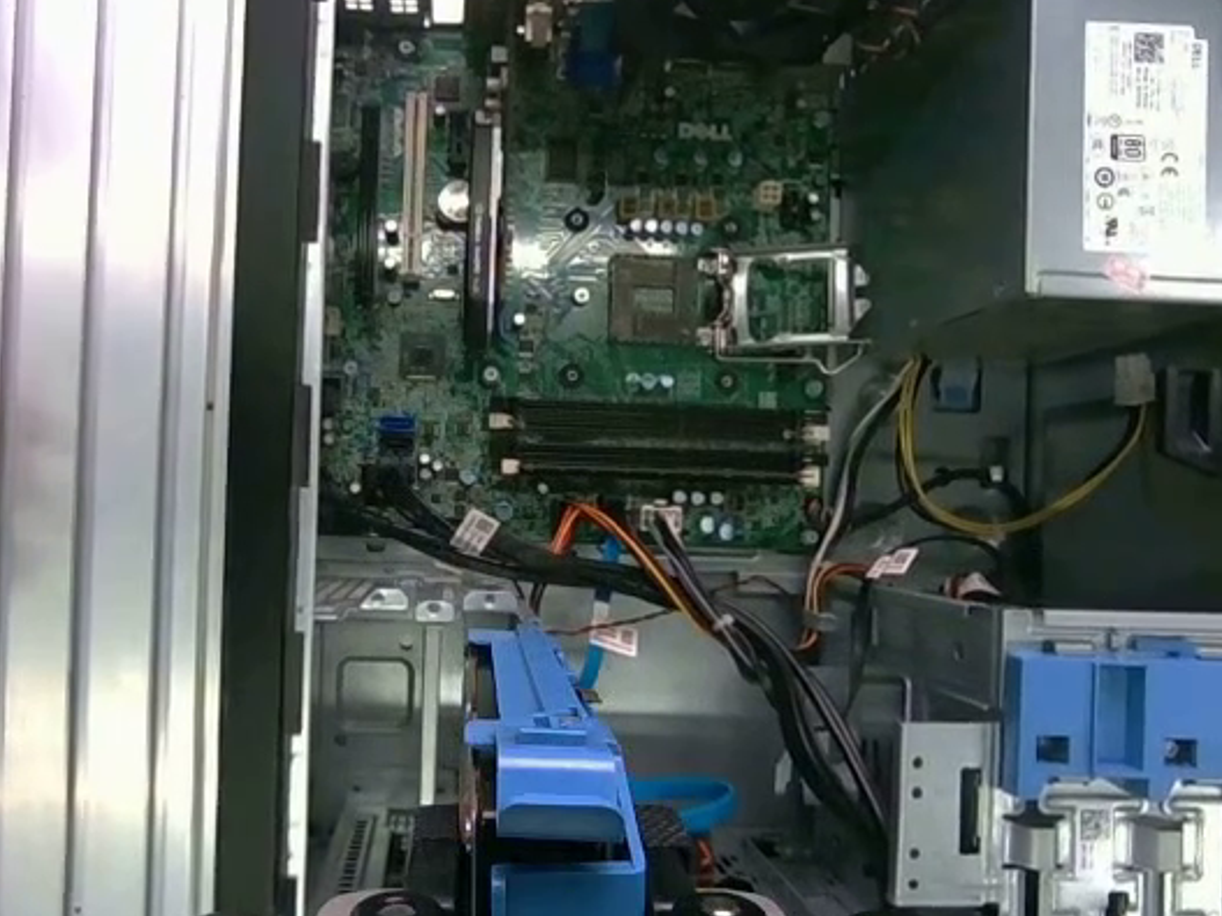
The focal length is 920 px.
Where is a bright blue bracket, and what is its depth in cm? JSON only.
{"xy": [1128, 717], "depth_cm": 29.9}
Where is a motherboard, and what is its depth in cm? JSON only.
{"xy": [529, 367], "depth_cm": 44.0}
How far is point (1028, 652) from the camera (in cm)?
30.0
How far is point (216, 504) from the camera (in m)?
0.455
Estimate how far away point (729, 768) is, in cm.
46.0
